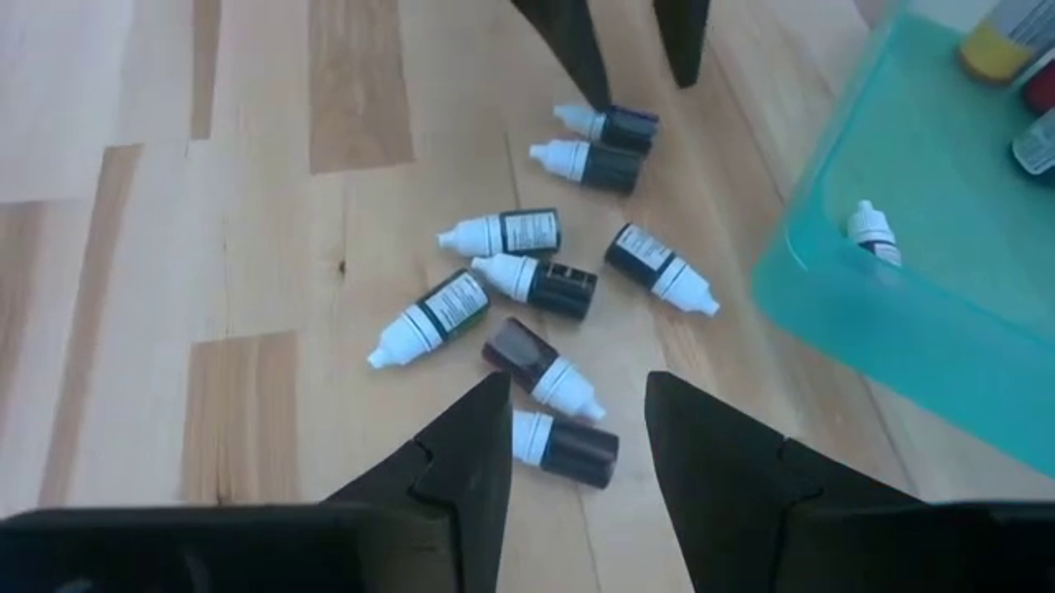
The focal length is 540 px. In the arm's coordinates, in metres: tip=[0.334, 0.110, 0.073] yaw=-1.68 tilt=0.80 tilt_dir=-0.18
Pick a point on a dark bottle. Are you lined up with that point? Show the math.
Dark bottle: pixel (564, 445)
Where the gripper would land, going straight down: (545, 449)
Gap right in the picture ≈ 0.007 m
Gap up in the picture ≈ 0.002 m
Picture right, in the arm's axes = (cos(yaw), sin(yaw)) = (cos(-1.68), sin(-1.68)) = (-0.109, -0.994)
Picture up, in the arm's axes = (-sin(yaw), cos(yaw)) = (0.994, -0.109)
Move = gap right × picture right + gap up × picture up = 0.007 × (-0.109, -0.994) + 0.002 × (0.994, -0.109) = (0.001, -0.007) m
New position = tip + move = (0.334, 0.110) + (0.001, -0.007) = (0.335, 0.103) m
Distance to move = √(0.001² + (-0.007)²) = 0.007 m
Lined up (within 0.02 m)? 0.007 < 0.02, so yes
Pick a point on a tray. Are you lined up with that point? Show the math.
Tray: pixel (940, 198)
Where the gripper would land, going straight down: (545, 449)
Gap right in the picture ≈ 0.193 m
Gap up in the picture ≈ 0.121 m
Picture right, in the arm's axes = (cos(yaw), sin(yaw)) = (cos(-1.68), sin(-1.68)) = (-0.109, -0.994)
Picture up, in the arm's axes = (-sin(yaw), cos(yaw)) = (0.994, -0.109)
Move = gap right × picture right + gap up × picture up = 0.193 × (-0.109, -0.994) + 0.121 × (0.994, -0.109) = (0.099, -0.205) m
New position = tip + move = (0.334, 0.110) + (0.099, -0.205) = (0.433, -0.095) m
Distance to move = √(0.099² + (-0.205)²) = 0.228 m
Lined up (within 0.02 m)? 0.228 ≥ 0.02, so no
